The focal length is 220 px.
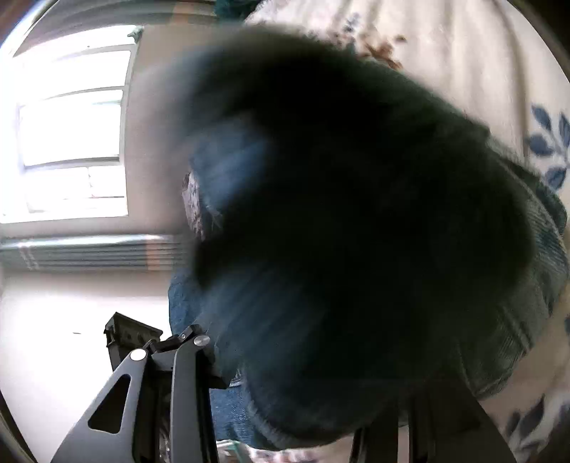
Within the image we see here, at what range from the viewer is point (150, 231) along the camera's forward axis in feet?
4.96

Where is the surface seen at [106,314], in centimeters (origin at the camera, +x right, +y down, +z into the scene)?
(-144.8, 59.7, 127.8)

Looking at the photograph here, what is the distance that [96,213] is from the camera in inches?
45.89

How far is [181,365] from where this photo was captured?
0.227 feet

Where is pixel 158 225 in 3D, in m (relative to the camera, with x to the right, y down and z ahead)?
(-0.973, -0.118, 1.504)

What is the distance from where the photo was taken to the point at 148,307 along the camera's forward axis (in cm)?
153.3

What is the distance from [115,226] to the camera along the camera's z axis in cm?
132.5

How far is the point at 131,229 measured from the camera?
1.42 metres

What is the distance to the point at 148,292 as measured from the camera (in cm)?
163.0

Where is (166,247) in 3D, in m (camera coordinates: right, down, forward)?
(-0.954, 0.053, 1.607)

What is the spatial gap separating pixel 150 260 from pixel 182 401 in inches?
74.73

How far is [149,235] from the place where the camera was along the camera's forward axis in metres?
1.53

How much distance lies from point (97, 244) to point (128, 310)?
594 mm

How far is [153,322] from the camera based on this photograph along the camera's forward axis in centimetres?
146.4
